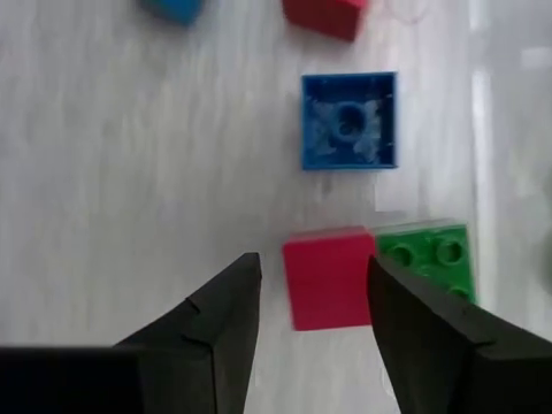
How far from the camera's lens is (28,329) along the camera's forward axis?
17.4 cm

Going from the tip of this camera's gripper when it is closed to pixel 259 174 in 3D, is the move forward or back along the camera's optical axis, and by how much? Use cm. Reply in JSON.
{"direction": "forward", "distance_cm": 4.5}

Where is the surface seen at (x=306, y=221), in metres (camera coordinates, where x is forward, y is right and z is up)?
(0.152, 0.012, -0.006)

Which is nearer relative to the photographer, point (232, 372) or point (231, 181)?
point (232, 372)

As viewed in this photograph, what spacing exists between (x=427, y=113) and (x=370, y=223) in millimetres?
48

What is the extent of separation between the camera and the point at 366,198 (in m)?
0.148

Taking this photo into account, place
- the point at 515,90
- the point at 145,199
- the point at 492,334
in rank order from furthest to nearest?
the point at 145,199 → the point at 515,90 → the point at 492,334

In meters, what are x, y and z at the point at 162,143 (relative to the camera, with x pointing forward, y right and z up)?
(0.159, -0.048, 0.027)

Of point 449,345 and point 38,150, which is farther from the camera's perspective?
point 38,150

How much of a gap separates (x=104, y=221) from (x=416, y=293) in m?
0.137

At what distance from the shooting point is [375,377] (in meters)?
0.152

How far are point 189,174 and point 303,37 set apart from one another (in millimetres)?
72

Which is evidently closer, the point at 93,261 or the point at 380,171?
the point at 380,171

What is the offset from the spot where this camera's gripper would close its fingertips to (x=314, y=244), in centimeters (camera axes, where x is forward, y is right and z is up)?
(1.4, 0.0, 0.6)

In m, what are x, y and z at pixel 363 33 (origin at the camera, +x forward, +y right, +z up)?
(0.145, 0.034, 0.068)

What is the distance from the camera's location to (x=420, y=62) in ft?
0.466

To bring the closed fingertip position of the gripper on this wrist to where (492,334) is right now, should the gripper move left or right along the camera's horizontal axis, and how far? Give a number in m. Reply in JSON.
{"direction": "right", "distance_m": 0.023}

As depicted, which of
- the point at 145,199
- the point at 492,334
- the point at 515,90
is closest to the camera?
the point at 492,334

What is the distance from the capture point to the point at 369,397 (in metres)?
0.153

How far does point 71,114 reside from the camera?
0.538 ft

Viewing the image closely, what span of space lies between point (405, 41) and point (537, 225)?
87mm

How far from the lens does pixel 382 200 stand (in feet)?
0.484

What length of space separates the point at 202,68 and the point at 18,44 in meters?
0.086

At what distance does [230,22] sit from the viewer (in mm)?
152

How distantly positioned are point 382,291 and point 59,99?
156mm

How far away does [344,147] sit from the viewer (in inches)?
4.99

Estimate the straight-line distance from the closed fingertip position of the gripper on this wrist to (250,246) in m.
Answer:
0.053
